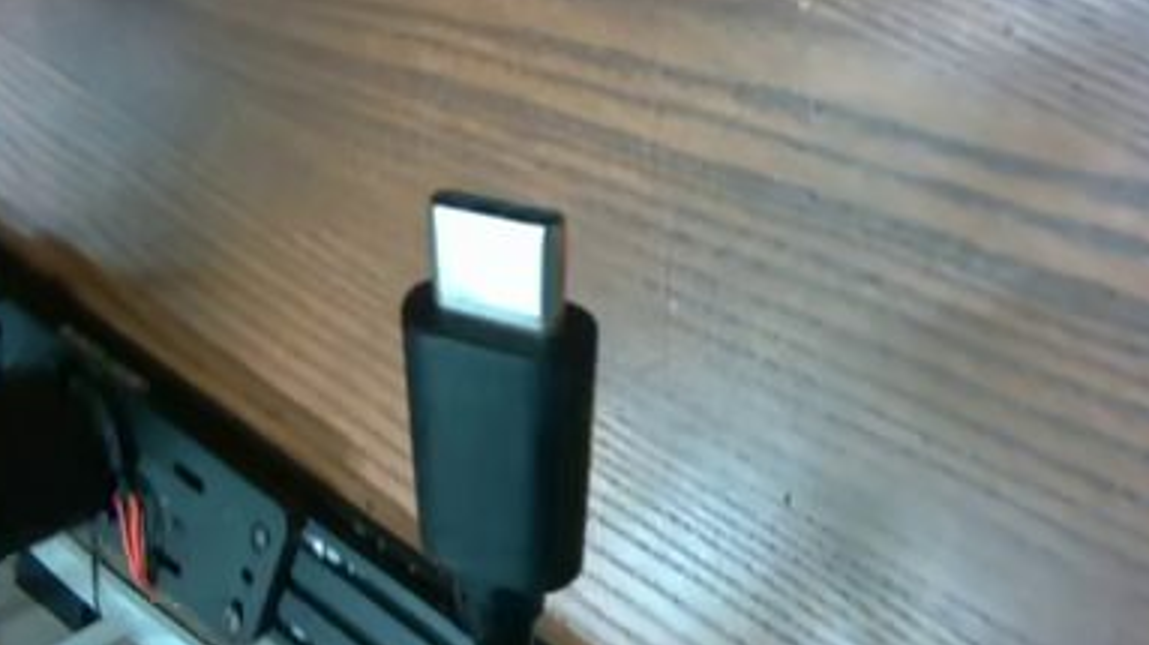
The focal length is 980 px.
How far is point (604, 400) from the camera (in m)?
0.287
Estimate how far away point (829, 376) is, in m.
0.253
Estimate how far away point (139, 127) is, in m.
0.349
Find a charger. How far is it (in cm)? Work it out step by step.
Pixel: (496, 448)
Opposite edges: (409, 412), (592, 412)
Apparent size = 592 - 409 = 183 px
Physical size ≈ 1.5 cm
Distance = focal length · physical size / apparent size = 980 · 1.5 / 183 = 8.0 cm
